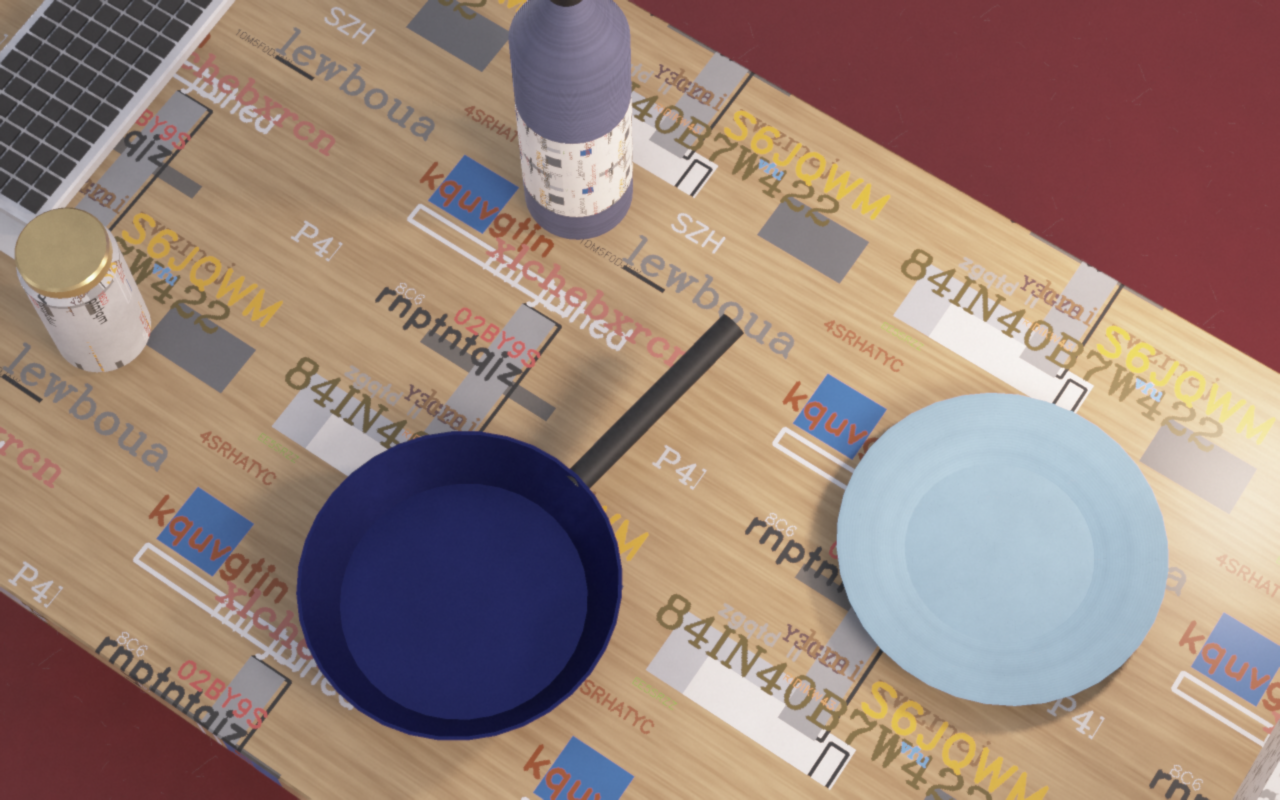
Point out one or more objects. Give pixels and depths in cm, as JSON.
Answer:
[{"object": "jar", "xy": [82, 289], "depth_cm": 168.4}, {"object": "plate", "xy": [1002, 549], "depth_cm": 174.4}]

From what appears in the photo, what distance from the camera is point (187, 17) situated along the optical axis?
75.52 inches

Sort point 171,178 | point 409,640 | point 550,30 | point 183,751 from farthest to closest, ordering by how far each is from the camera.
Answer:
point 183,751 → point 171,178 → point 409,640 → point 550,30

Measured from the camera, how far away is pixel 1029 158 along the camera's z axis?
8.734 ft

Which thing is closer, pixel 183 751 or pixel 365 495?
pixel 365 495

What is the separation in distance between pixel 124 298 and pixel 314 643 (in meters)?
0.301

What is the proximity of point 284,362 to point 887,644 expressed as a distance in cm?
52.0

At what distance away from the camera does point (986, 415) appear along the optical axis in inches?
69.87

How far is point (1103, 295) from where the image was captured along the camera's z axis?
1.832 metres

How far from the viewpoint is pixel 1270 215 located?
263.2 centimetres

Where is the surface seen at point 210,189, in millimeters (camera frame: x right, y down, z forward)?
(-349, -171, 1873)

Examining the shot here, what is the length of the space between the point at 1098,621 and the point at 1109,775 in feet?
0.376

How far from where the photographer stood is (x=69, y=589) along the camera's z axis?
1.739 meters

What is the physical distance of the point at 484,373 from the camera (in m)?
1.808

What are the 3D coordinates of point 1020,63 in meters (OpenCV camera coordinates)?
(0.448, -0.396, 2.713)

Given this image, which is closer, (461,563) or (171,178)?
(461,563)

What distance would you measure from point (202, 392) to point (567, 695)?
15.38 inches

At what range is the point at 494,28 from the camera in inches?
76.08
